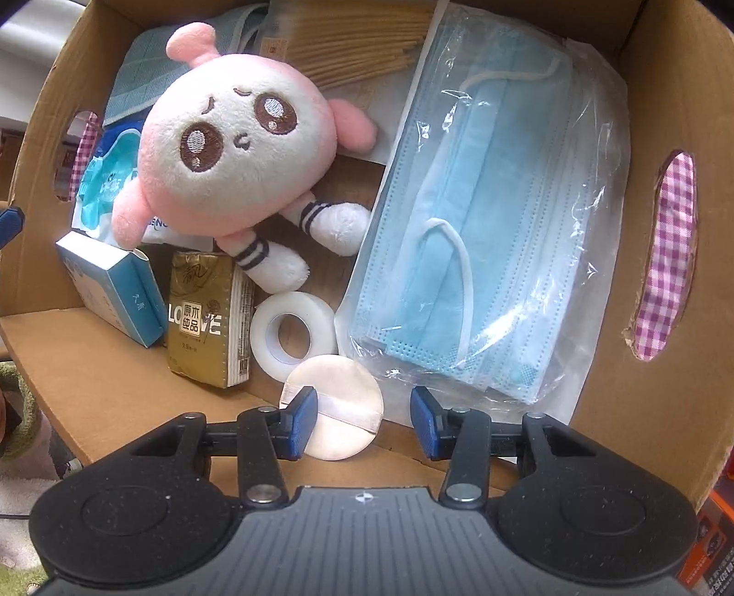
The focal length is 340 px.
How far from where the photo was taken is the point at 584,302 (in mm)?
132

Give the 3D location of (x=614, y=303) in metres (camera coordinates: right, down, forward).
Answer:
(0.107, -0.004, 0.117)

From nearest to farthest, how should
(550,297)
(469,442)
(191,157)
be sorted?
1. (469,442)
2. (191,157)
3. (550,297)

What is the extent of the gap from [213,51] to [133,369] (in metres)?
0.188

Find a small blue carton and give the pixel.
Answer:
(114, 288)

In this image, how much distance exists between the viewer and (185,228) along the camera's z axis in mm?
141

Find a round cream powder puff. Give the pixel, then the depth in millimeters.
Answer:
(339, 380), 165 millimeters

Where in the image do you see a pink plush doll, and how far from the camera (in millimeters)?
[229,151], 116 millimeters

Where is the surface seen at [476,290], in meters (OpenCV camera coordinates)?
(0.049, -0.009, 0.143)

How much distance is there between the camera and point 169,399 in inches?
6.46

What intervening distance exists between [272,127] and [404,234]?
0.073 meters

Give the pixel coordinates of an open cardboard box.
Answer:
[664, 92]

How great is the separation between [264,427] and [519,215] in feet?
0.425

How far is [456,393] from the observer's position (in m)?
0.157

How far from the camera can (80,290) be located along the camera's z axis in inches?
8.57

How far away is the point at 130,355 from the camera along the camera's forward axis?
191 mm

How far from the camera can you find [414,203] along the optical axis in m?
0.144

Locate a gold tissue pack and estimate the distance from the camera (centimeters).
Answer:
(204,316), 17.3 centimeters

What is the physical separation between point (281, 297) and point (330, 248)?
1.48 inches

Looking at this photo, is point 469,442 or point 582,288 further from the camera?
point 582,288

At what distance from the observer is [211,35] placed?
11.7 centimetres

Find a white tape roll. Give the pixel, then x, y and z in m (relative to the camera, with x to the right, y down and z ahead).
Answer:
(293, 328), at (-0.037, 0.009, 0.182)
